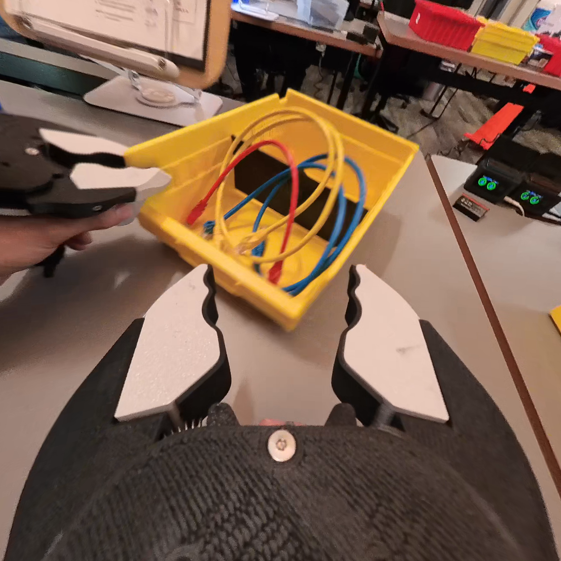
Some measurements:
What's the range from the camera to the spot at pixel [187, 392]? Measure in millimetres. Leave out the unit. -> 64
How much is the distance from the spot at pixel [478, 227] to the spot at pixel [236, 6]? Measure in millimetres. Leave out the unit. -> 1597
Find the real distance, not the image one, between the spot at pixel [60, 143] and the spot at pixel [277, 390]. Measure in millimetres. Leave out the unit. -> 265
